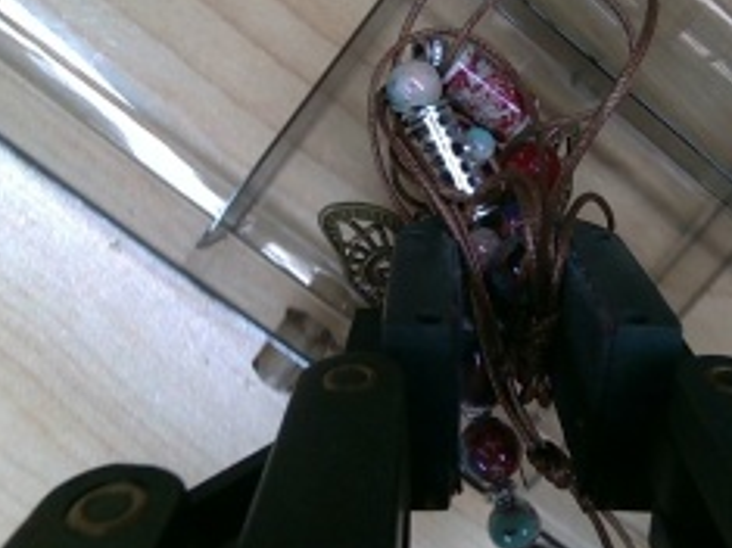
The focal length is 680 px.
The z-distance from the camera to point (57,238) is 13.8 cm.
The actual distance between point (481,32) and point (269,381) is close to 8.0 cm.
The photo places point (48,465) at a depth of 14.8 cm.
The camera sees point (207,94) at a depth of 13.0 cm.
Relative to the camera, point (110,45) sits at a depth of 12.9 cm.
distance from point (132,10) to point (57,238) is roughly 4.6 cm
